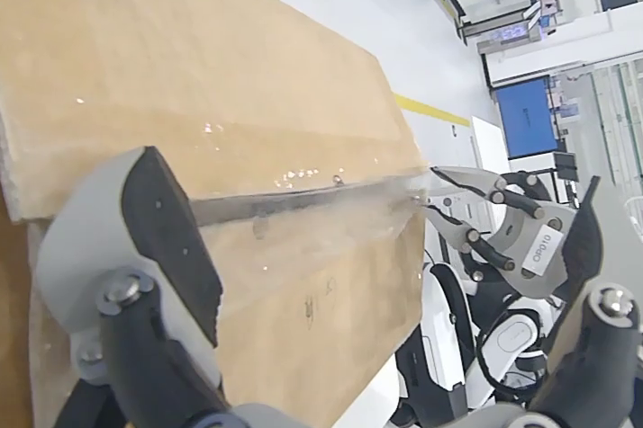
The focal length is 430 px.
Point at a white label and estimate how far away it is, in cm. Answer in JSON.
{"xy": [545, 244], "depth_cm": 31.4}
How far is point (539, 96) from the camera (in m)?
7.630
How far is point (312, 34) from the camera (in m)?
0.284
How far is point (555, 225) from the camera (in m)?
0.320
